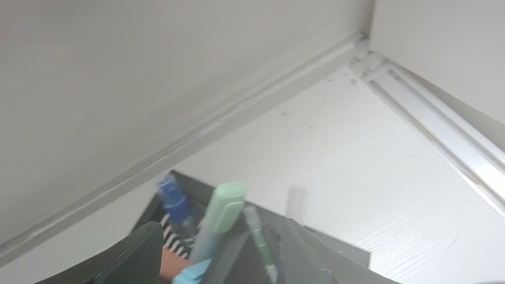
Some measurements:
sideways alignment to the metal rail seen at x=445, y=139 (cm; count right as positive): +26
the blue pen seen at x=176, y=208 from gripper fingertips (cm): 15
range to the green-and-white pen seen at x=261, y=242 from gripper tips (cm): 11
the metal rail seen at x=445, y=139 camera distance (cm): 39
